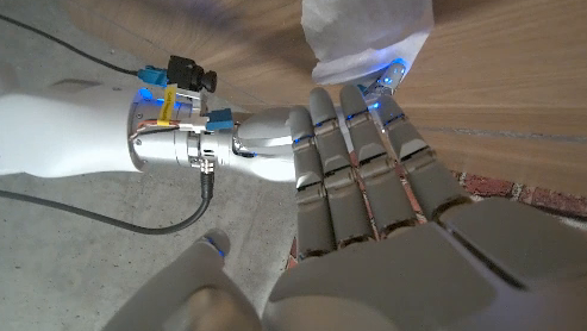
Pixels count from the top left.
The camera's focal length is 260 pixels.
Between pixel [553, 186] and pixel [95, 200], the more distant from the lens is pixel [95, 200].
Between pixel [45, 63] and pixel [119, 283], the object deeper in the scene is pixel [119, 283].
The real-world distance between pixel [553, 186] and pixel [119, 283] is approximately 100.8 cm.
